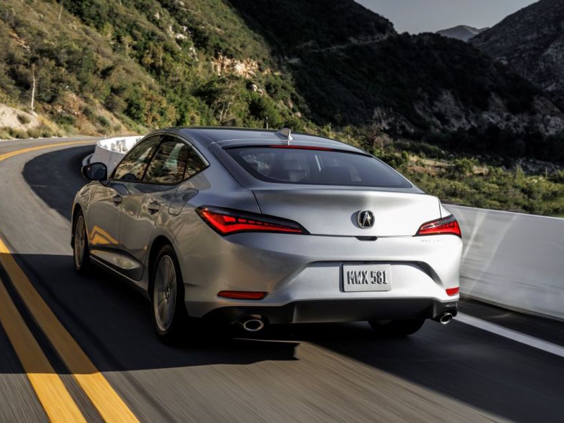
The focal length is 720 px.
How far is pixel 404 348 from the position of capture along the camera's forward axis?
5225 millimetres

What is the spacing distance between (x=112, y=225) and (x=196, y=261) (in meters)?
1.90

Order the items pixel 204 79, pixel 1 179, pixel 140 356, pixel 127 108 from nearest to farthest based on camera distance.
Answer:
pixel 140 356
pixel 1 179
pixel 127 108
pixel 204 79

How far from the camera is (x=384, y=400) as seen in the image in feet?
13.1

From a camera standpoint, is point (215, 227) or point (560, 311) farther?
point (560, 311)

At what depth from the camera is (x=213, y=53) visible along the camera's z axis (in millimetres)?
78454

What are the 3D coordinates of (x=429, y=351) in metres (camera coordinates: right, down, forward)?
(1.06, 1.00, 5.15)

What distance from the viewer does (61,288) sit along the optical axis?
6.49 metres

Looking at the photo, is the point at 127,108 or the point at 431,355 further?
the point at 127,108

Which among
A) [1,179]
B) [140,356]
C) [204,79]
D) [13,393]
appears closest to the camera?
[13,393]

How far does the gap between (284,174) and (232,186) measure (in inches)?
17.3

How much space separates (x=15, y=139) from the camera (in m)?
39.1

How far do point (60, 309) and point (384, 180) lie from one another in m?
2.75

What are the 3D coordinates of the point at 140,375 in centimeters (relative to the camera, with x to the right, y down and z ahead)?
(-83, 96, 422)

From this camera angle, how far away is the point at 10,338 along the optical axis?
481 cm

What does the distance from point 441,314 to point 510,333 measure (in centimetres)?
145

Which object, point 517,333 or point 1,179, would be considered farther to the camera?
point 1,179

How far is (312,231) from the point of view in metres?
4.21

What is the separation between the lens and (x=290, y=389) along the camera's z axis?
13.5 feet

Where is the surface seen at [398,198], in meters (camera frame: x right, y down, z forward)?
(0.72, -0.08, 4.49)

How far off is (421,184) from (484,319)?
2550cm

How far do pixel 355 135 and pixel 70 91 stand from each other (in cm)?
3403

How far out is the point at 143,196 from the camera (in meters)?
5.40
